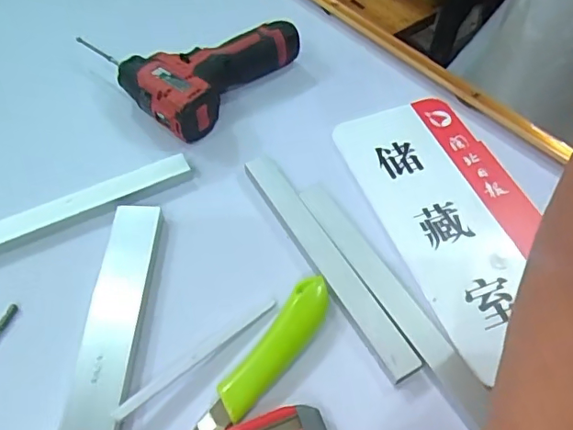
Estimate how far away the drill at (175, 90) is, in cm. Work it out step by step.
Opposite edges: (77, 41), (292, 22)
True size: about 24.1 cm
Apparent size = sqrt((292 - 77)^2 + (41 - 22)^2) = 216 px
Focal length: about 520 px
Depth = focal length * true size / apparent size = 520 * 24.1 / 216 = 58.0 cm
